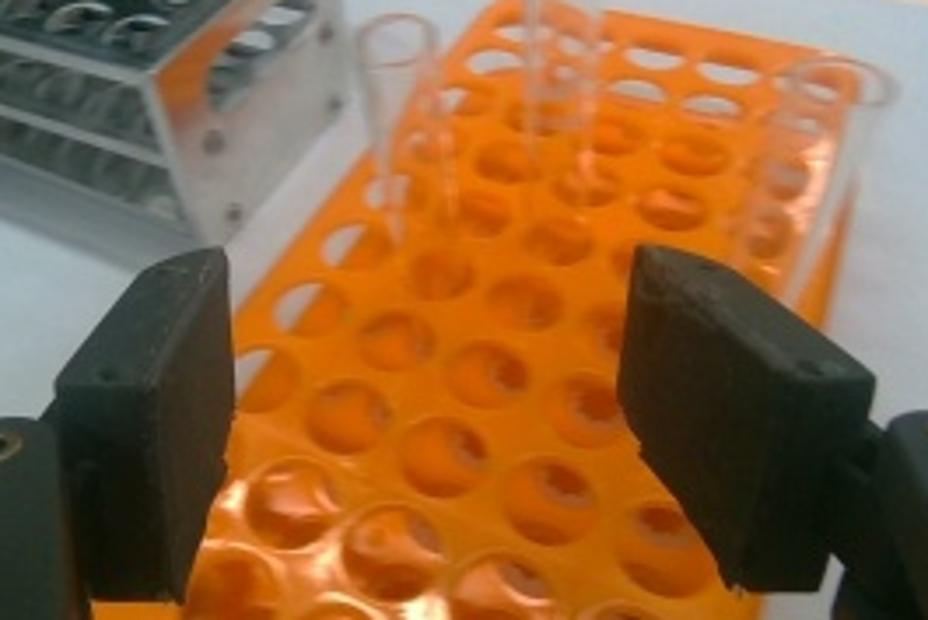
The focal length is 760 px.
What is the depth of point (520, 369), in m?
0.17
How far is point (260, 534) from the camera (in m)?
0.15
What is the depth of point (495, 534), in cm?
14.3
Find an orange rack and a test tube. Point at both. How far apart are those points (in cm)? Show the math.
Orange rack: pixel (453, 583), depth: about 13.8 cm
Test tube: pixel (835, 99), depth: about 21.7 cm
Difference in the image plane: about 16.2 cm
Depth difference = 21.7 - 13.8 = 7.9 cm
Straight-line distance = sqrt(difference in the image plane^2 + depth difference^2) = sqrt(16.2^2 + 7.9^2) = 18.0 cm
